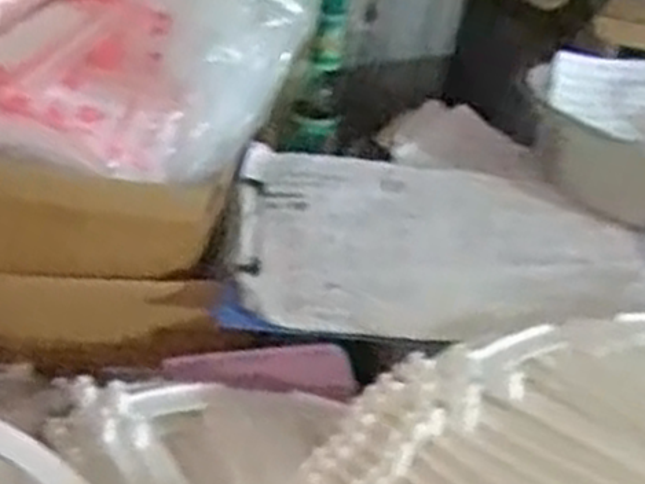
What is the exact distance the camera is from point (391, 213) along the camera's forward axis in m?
0.84

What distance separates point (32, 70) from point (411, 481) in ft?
1.17

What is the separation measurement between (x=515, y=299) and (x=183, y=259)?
0.750 ft

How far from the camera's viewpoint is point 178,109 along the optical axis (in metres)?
0.74

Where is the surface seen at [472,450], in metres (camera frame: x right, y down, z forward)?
(0.083, 0.120, 0.643)

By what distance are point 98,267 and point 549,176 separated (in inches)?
14.47

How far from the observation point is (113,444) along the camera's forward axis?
667mm

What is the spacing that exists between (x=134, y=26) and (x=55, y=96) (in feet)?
0.28

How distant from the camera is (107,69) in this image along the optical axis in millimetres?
731

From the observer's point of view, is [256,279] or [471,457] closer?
[471,457]

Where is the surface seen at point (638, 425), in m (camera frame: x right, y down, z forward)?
(0.175, 0.105, 0.653)

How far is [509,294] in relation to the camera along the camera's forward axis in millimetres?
781

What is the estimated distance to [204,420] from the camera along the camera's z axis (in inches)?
28.23

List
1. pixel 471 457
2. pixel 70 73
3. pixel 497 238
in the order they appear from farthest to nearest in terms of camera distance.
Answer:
1. pixel 497 238
2. pixel 70 73
3. pixel 471 457

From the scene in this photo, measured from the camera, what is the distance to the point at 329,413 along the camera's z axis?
2.370 feet

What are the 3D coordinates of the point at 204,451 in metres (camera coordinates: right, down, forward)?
(-0.078, 0.139, 0.708)

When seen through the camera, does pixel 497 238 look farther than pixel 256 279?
Yes

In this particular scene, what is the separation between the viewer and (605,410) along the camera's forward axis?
66.2cm

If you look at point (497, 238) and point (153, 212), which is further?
point (497, 238)

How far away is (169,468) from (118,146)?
218mm

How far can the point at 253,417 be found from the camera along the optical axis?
2.364ft

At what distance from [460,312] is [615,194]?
0.591 ft

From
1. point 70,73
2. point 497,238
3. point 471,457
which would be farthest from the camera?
point 497,238
